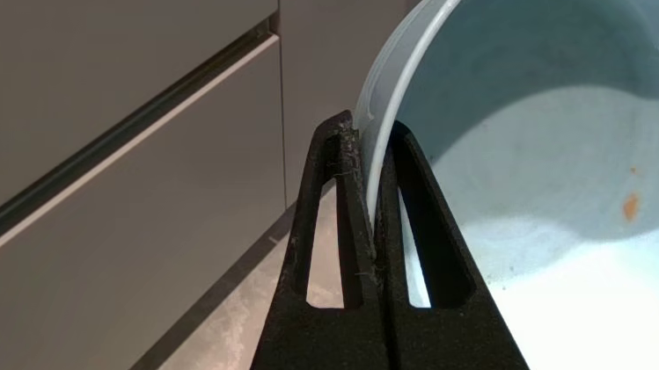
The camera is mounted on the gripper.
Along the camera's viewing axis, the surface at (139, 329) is 65 cm out.
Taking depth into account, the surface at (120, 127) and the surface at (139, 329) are 28 cm apart.
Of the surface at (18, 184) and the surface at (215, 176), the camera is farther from the surface at (215, 176).
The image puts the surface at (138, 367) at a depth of 78 cm.
